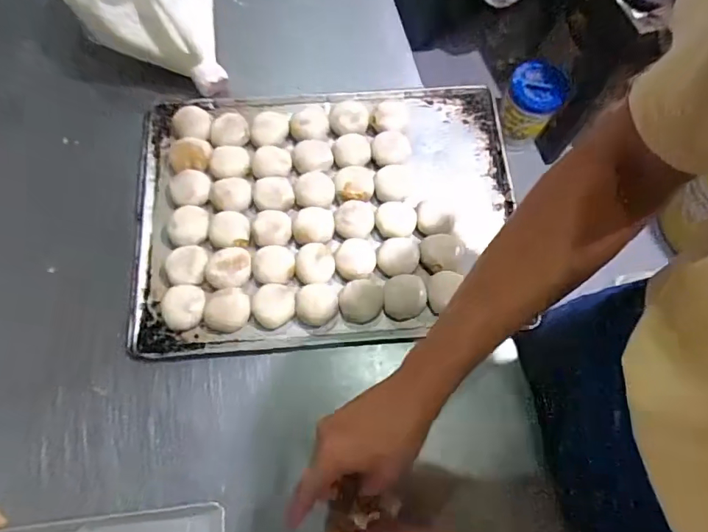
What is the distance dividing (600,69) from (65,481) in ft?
5.398

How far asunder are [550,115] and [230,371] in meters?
1.374

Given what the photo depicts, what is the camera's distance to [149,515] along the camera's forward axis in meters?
0.498

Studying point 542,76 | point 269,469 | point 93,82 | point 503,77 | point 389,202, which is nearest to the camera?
point 269,469

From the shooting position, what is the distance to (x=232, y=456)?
519mm

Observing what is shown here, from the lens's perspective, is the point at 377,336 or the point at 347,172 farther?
the point at 347,172

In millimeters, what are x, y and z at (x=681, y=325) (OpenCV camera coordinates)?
(213, 39, 315)

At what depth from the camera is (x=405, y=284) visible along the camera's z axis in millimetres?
564

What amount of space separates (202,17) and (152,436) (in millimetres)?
515

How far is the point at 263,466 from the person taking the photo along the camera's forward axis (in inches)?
20.41

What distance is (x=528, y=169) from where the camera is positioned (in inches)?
65.53

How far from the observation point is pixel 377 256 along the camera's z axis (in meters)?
0.581

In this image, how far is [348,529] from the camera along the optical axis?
16.81 inches

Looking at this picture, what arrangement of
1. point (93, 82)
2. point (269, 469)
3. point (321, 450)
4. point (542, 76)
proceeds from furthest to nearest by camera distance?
point (542, 76)
point (93, 82)
point (269, 469)
point (321, 450)

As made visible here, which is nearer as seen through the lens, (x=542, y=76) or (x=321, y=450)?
(x=321, y=450)

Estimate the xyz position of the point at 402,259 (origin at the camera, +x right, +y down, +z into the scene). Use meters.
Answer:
(0.058, -0.008, 0.581)

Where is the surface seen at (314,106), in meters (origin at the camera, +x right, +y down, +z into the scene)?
(-0.054, -0.218, 0.661)

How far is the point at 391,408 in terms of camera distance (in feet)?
1.366

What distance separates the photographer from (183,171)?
1.997ft

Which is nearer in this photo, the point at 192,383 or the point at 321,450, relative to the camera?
the point at 321,450

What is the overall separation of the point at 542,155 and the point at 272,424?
56.61 inches

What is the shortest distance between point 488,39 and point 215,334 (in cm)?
166.8

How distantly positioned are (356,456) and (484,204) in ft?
1.167
